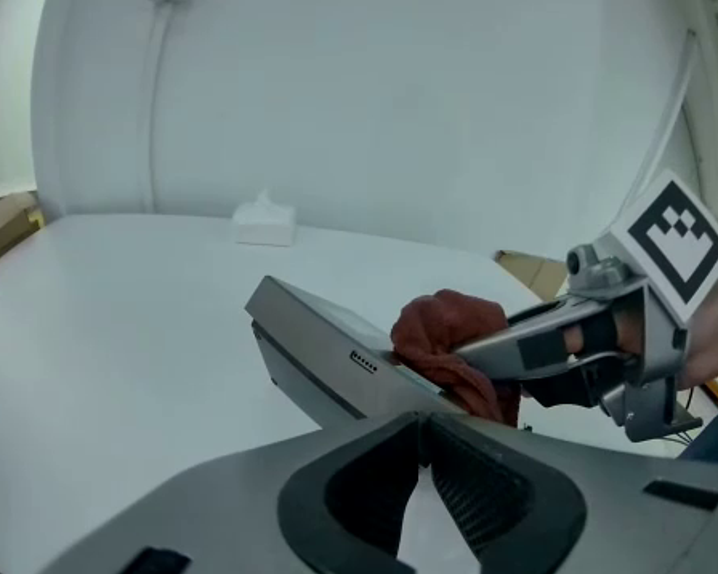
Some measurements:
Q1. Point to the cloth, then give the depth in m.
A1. (443, 327), 0.149m

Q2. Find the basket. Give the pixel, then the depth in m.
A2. The camera can't see the basket from here.

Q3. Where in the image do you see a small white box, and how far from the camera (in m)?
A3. (262, 220), 0.399m

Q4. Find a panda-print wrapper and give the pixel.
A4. This image doesn't seem to have a panda-print wrapper in it.

